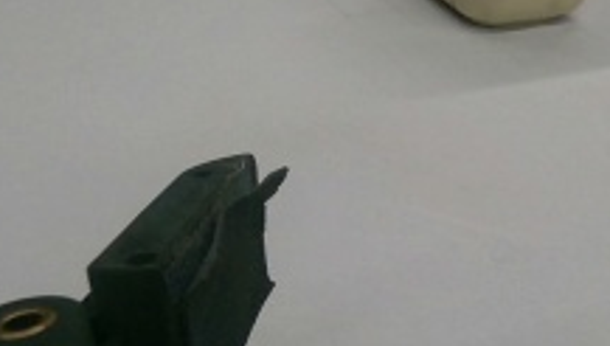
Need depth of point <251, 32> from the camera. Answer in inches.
12.2 inches
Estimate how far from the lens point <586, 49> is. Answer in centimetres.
30.9 centimetres
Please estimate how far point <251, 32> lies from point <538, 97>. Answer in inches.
5.5 inches
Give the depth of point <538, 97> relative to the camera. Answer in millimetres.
268 millimetres
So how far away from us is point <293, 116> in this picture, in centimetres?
25.0 centimetres
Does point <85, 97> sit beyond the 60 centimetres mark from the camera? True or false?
false
